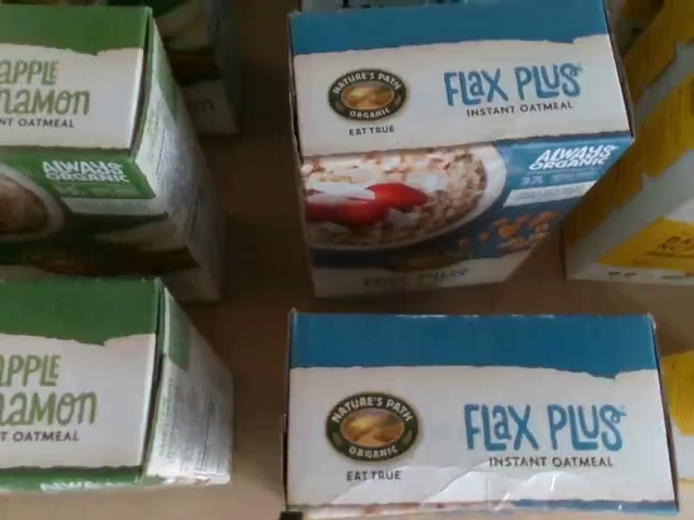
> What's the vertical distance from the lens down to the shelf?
Approx. 0.413 m.
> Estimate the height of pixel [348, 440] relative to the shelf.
Approx. 0.202 m.
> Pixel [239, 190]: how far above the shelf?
Approx. 0.000 m.
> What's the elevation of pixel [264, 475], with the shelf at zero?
Approx. 0.000 m.
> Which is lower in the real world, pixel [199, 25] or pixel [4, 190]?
Pixel [199, 25].
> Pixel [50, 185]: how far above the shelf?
Approx. 0.175 m.
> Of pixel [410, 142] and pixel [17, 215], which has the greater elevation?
Pixel [410, 142].
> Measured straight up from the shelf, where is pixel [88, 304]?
Approx. 0.199 m.
